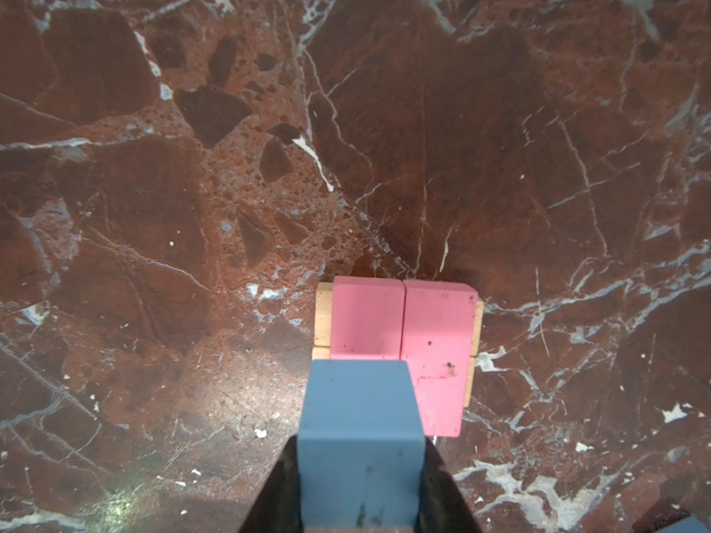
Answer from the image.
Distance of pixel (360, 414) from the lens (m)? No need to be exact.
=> 0.08 metres or so.
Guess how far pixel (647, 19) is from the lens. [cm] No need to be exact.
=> 14 centimetres or so.
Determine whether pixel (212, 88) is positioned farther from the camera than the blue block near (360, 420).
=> yes
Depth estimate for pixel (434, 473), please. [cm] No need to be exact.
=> Depth: 8 centimetres.
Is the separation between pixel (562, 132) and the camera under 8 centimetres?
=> no
